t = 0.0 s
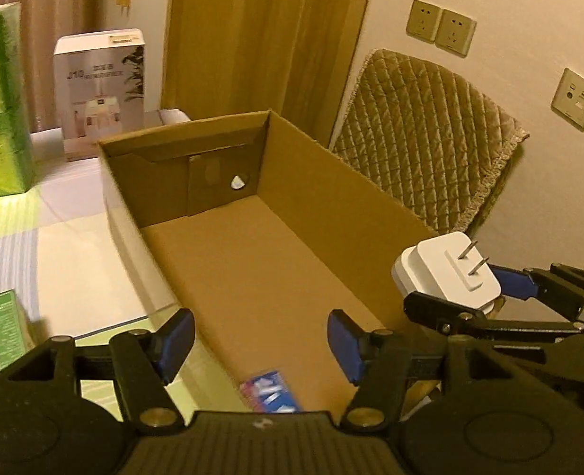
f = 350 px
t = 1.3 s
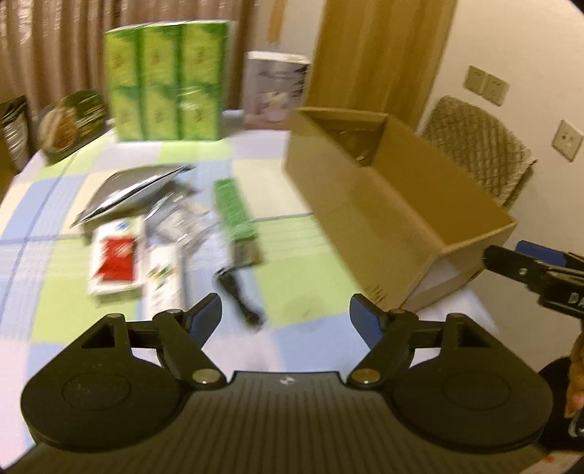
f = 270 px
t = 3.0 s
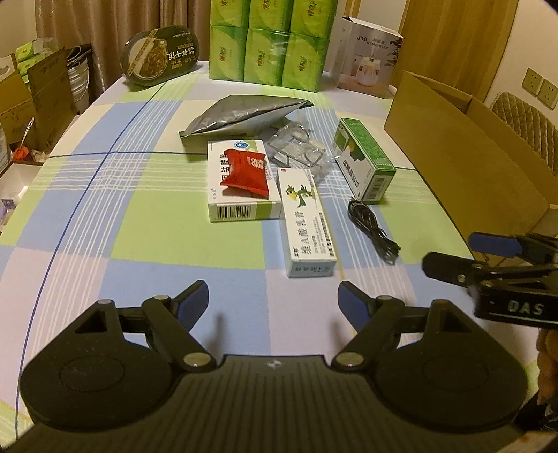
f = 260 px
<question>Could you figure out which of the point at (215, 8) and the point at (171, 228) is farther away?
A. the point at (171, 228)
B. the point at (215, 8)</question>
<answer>B</answer>
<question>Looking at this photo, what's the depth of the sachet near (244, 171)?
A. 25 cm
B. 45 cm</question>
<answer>A</answer>
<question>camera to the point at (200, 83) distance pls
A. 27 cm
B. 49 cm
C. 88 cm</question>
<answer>B</answer>
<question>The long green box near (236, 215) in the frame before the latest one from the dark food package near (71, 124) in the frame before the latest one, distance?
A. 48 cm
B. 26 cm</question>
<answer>A</answer>
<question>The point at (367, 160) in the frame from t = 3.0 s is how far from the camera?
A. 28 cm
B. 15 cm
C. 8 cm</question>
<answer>A</answer>
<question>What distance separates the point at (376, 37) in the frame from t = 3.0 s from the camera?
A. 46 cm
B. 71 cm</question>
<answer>A</answer>
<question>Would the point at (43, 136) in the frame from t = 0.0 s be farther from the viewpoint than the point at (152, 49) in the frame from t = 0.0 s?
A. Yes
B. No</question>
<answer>B</answer>
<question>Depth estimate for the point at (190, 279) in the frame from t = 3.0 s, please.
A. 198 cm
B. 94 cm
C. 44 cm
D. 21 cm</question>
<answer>D</answer>
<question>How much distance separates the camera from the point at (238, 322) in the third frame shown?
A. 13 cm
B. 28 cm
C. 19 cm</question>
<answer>C</answer>
